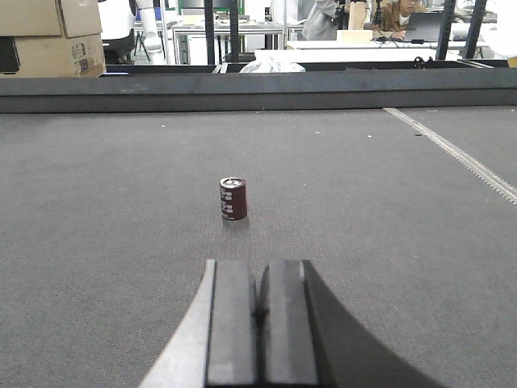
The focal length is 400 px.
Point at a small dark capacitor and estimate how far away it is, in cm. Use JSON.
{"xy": [233, 200], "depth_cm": 43.9}
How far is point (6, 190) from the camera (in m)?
0.532
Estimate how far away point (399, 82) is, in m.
0.876
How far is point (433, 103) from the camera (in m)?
0.899
